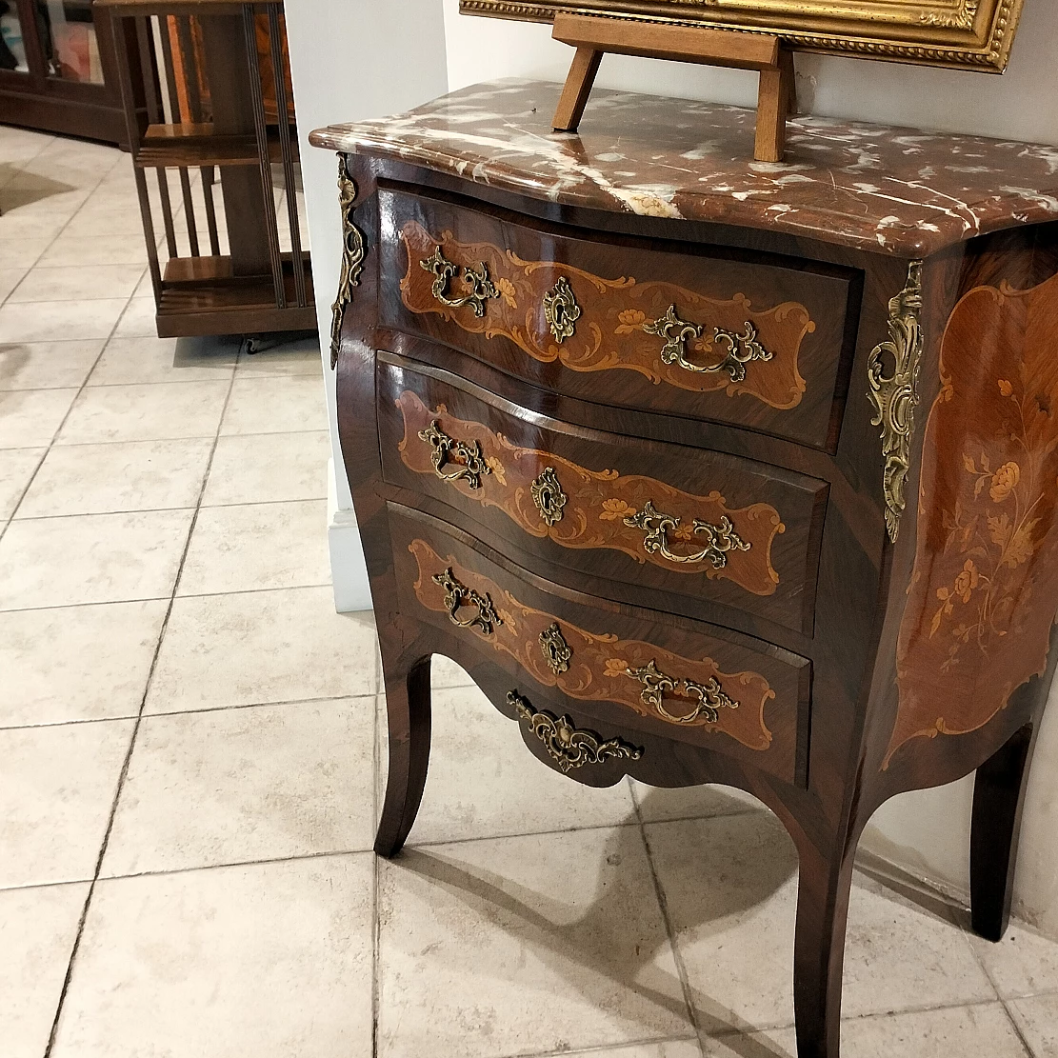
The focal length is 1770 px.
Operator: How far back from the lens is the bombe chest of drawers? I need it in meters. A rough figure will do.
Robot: approximately 1.5 metres
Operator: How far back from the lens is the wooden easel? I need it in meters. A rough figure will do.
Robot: approximately 1.5 metres
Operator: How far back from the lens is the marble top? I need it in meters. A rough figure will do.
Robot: approximately 1.4 metres
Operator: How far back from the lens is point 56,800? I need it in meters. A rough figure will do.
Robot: approximately 2.1 metres
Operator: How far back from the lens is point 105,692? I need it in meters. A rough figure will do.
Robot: approximately 2.3 metres
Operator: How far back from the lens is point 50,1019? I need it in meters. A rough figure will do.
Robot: approximately 1.8 metres
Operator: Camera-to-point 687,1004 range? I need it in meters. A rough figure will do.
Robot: approximately 1.8 metres
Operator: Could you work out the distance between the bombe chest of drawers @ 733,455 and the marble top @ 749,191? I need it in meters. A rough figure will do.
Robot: approximately 0.2 metres
